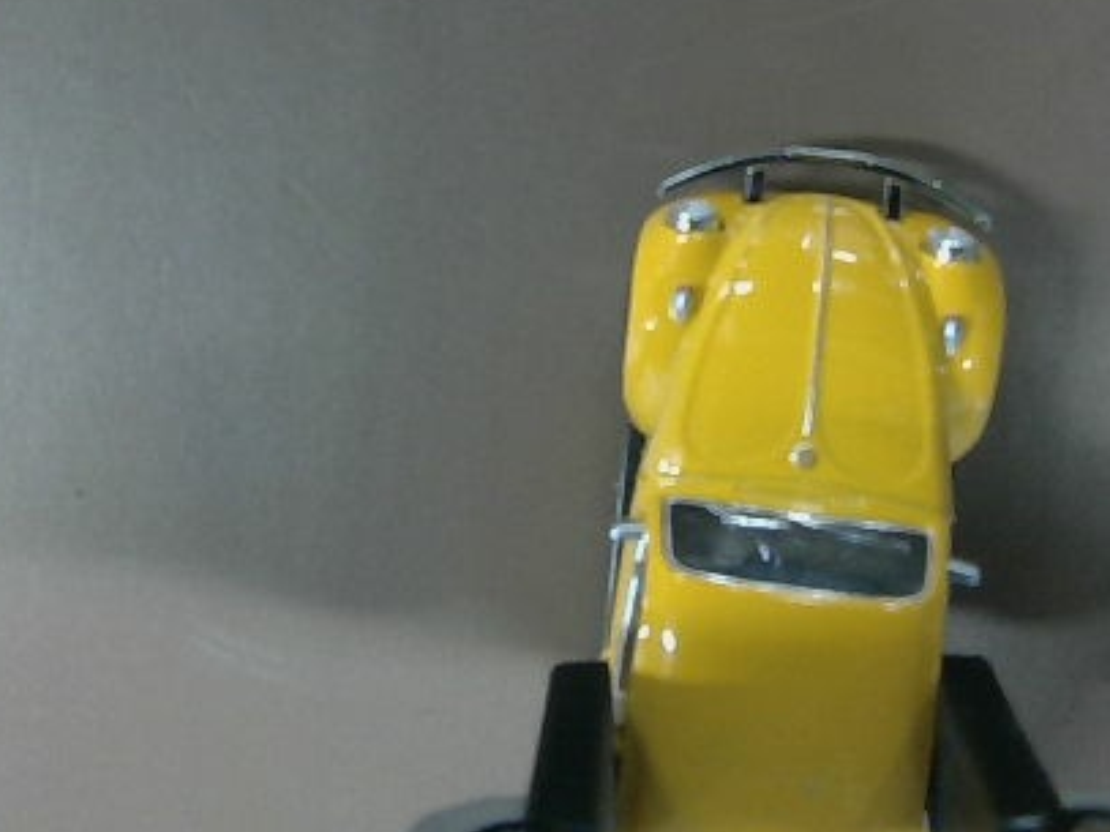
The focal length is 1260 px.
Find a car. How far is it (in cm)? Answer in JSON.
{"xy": [800, 530], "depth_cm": 14.1}
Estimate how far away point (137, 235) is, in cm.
18.5
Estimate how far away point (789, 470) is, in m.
0.143
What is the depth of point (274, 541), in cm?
18.8
